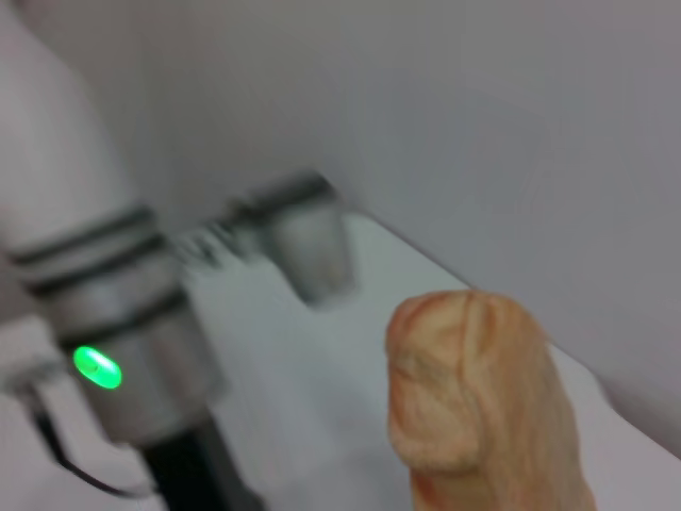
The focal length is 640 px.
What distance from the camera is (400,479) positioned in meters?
0.493

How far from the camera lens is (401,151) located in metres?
0.749

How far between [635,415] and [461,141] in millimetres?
301

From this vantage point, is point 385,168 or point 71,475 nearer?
point 71,475

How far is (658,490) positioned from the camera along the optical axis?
46.9 centimetres

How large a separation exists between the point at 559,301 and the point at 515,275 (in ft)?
0.188

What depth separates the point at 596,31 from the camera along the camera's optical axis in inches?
18.23

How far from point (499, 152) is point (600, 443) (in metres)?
0.268

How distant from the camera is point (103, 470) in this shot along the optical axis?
52.3 centimetres

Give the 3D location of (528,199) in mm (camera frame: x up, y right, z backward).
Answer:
(53, 166, -595)

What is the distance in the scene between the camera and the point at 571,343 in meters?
0.610

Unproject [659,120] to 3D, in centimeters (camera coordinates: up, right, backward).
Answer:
(9.5, 21.7, -45.4)

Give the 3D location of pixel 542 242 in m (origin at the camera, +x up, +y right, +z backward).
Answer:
(0.014, 0.180, -0.600)

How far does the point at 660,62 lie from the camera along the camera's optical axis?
43.5cm

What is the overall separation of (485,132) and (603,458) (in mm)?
302

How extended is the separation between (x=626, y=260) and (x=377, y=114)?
349mm

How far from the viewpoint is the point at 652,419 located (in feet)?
1.816

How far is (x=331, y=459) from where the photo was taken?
0.514 metres

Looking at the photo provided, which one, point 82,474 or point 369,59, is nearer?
point 82,474

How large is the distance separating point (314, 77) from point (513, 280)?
38.2 centimetres

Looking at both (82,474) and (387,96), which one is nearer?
(82,474)
